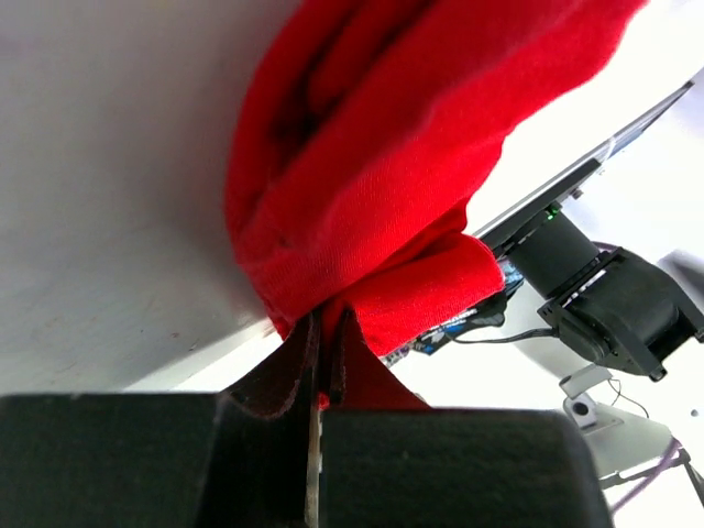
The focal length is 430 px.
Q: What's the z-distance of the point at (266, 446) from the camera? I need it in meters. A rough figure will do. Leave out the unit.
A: 0.05
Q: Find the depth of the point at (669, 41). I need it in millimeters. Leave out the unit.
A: 215
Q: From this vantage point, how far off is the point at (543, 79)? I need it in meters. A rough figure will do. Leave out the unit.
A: 0.08
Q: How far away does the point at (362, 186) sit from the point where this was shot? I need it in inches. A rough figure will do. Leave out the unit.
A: 3
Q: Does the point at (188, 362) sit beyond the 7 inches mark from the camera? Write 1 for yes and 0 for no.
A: 0
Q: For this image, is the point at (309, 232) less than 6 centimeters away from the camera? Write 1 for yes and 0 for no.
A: 0
